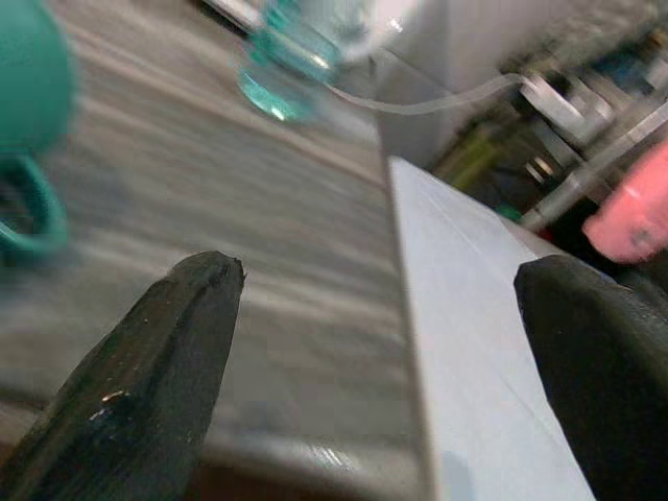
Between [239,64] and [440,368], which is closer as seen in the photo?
[440,368]

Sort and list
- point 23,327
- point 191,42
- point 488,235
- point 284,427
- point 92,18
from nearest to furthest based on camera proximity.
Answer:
1. point 23,327
2. point 284,427
3. point 92,18
4. point 191,42
5. point 488,235

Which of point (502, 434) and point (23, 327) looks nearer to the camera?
point (23, 327)

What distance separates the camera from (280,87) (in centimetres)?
33.0

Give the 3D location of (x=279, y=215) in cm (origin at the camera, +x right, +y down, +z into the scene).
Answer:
(-3.3, -1.6, 25.4)

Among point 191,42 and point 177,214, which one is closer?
point 177,214

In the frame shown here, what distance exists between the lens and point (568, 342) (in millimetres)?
81

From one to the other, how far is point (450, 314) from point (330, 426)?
0.461 feet

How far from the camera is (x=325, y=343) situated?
0.656ft

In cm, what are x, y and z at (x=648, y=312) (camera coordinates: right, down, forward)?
(5.2, 1.2, 7.0)

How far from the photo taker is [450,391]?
0.23 meters

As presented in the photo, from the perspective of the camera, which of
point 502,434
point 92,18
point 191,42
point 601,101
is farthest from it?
point 601,101

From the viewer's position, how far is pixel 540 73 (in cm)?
57.7

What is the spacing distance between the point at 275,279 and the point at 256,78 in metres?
0.19

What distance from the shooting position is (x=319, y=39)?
0.31 meters

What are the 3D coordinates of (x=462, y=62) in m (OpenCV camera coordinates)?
(0.236, -0.332, 0.783)

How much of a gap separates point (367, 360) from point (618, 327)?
14.9 cm

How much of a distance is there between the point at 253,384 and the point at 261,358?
0.042 feet

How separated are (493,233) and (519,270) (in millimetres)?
362

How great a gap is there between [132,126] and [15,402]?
16.1 centimetres

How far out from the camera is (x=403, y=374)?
21.5 centimetres

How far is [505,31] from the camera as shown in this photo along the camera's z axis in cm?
75.3

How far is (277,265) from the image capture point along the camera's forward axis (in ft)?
0.72
